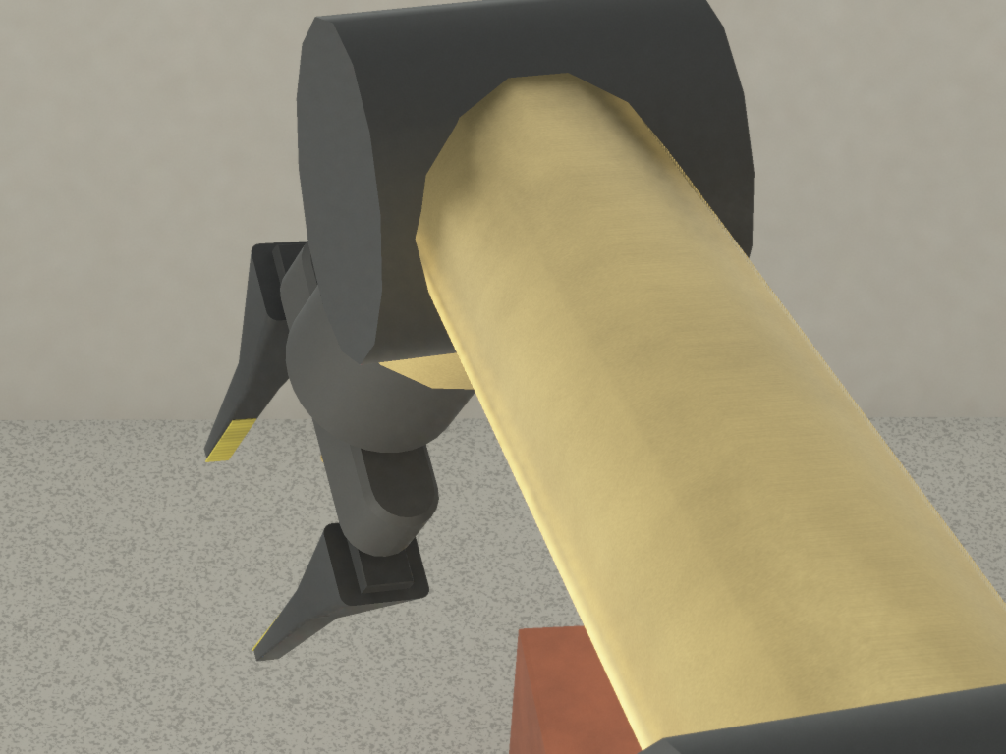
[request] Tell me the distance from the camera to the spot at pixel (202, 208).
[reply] 3259 millimeters
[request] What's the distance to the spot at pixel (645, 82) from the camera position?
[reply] 1002 millimeters
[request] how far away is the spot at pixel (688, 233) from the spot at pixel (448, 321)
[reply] 101 millimeters
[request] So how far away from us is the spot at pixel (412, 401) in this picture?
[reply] 1105 millimeters
